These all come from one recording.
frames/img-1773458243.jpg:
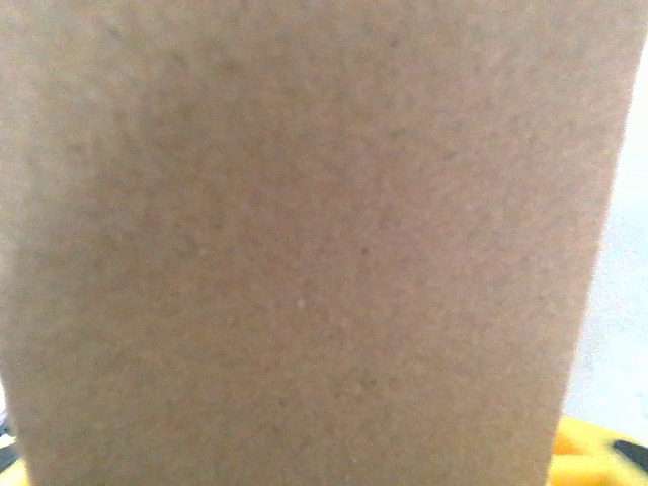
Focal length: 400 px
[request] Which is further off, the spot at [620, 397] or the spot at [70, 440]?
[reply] the spot at [620, 397]
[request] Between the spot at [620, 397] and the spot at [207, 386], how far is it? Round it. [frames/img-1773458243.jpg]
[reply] 4 inches
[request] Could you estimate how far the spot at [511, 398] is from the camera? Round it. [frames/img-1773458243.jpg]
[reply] 2 inches
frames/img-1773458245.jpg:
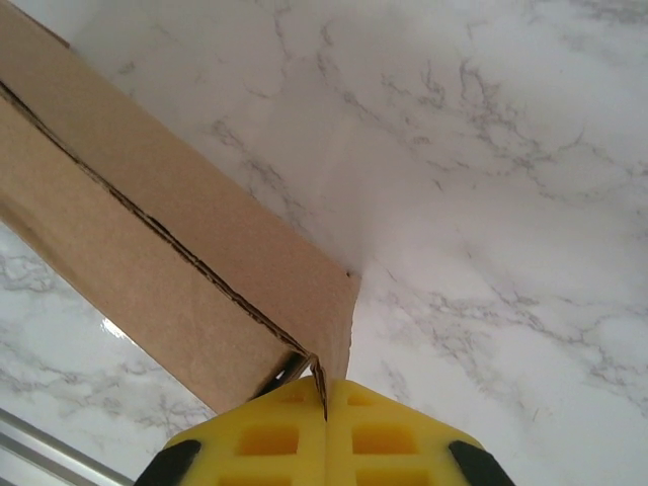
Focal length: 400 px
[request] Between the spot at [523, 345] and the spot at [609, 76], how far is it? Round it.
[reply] 8 inches
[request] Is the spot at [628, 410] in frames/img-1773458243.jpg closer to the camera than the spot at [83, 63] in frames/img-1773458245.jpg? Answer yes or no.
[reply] yes
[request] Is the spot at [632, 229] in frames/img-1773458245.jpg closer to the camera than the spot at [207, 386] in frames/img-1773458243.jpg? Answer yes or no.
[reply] no
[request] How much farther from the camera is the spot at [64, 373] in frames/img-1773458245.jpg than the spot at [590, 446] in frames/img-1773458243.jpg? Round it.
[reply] 9 inches
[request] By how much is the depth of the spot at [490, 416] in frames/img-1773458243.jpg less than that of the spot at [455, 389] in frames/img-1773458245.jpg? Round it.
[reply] 9 inches
